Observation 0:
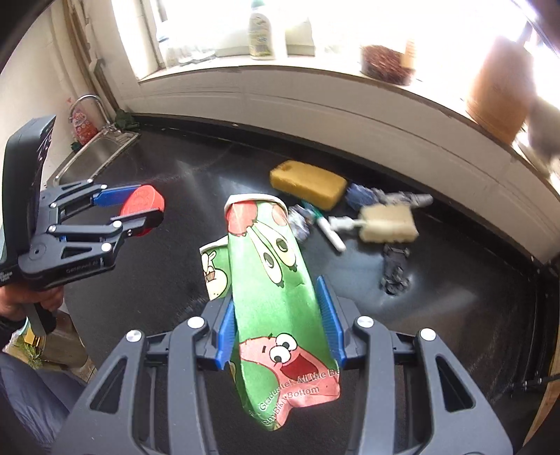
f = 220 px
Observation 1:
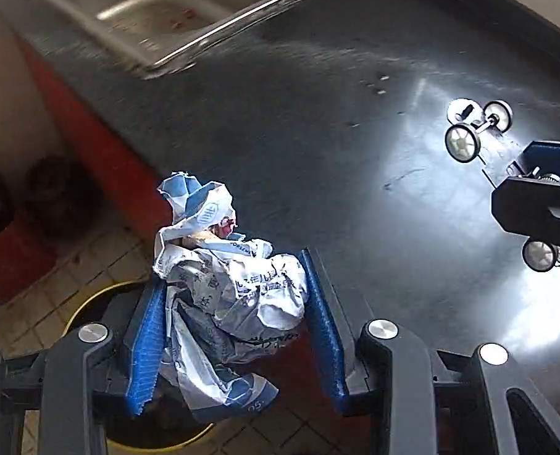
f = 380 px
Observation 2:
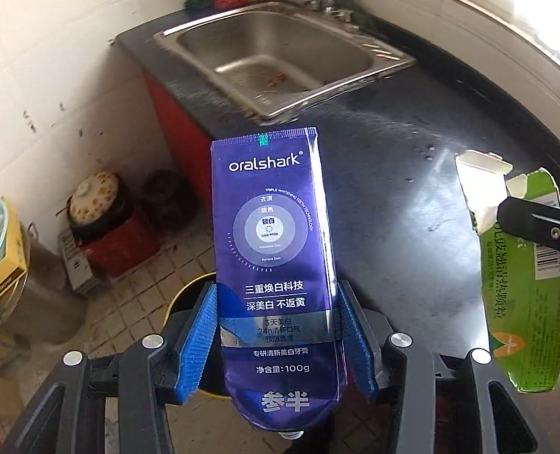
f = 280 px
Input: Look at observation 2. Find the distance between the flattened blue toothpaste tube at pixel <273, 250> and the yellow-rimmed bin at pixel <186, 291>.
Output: 44.8cm
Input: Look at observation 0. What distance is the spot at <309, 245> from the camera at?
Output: 28.6cm
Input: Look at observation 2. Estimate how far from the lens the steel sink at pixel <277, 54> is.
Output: 70.4cm
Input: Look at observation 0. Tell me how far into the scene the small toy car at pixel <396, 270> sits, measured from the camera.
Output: 25.3cm
